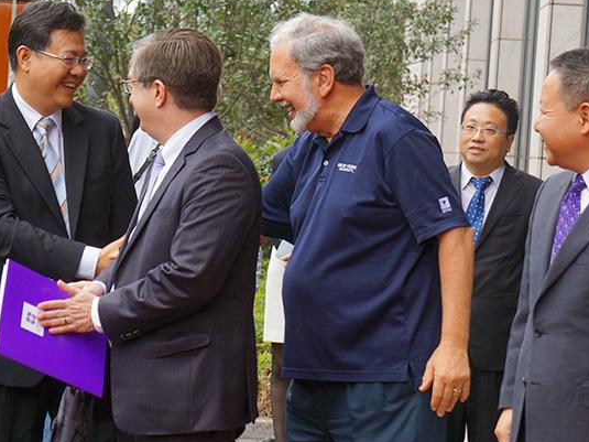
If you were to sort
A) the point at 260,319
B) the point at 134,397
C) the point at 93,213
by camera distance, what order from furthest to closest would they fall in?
the point at 260,319 > the point at 93,213 > the point at 134,397

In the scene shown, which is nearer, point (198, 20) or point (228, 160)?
point (228, 160)

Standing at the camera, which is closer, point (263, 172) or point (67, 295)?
point (67, 295)

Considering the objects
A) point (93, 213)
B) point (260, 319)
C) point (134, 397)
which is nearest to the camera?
point (134, 397)

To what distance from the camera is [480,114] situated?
21.5 ft

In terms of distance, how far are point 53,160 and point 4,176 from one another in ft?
0.74

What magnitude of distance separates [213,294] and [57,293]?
0.62 meters

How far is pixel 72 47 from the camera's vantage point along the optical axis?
4.96m

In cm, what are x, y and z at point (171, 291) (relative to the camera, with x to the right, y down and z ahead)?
(-39, 22, 405)

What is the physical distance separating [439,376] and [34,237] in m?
1.57

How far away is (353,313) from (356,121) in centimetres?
68

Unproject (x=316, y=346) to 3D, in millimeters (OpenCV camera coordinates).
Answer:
(76, 433, 4464)

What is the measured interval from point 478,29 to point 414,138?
72.8 ft

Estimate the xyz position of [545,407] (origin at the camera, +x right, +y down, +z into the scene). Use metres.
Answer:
(0.82, 0.61, 4.28)

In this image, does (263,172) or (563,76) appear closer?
(563,76)

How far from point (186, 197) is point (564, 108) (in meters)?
1.29

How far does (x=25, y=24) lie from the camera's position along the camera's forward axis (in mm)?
4957

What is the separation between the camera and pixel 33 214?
16.1ft

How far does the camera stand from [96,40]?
38.4 ft

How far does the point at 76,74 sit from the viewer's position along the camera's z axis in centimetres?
499

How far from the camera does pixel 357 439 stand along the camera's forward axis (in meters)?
4.42

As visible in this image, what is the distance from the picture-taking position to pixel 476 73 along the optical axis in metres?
24.4

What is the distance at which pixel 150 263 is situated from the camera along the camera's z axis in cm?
423
